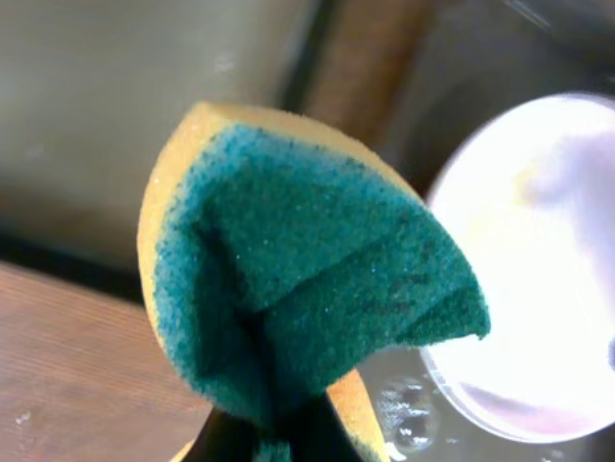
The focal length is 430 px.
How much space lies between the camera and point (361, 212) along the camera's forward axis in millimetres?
71

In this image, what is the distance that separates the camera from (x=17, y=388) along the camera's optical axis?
182 mm

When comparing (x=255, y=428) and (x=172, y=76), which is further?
(x=172, y=76)

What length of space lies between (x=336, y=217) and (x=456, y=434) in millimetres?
234

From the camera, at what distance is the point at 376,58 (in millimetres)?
228

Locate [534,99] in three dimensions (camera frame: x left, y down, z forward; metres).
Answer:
(-0.132, -0.076, 0.258)

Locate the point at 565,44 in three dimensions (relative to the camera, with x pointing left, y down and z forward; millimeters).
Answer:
(-152, -110, 263)

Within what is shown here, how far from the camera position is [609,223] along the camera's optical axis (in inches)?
10.73

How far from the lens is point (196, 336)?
0.066 metres

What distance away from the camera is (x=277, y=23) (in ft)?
0.678

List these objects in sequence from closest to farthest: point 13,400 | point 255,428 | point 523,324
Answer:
point 255,428 < point 13,400 < point 523,324

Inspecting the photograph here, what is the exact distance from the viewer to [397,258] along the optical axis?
74 mm

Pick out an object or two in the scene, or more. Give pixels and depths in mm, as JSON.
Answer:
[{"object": "folded green-and-yellow sponge", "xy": [303, 283], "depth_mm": 74}]

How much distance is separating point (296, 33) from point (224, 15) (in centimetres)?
3.6

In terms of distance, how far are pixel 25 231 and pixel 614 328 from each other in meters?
0.332

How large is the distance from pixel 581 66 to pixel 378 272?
0.269 metres

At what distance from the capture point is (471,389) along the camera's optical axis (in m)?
0.249

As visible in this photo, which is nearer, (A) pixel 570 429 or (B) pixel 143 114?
(B) pixel 143 114
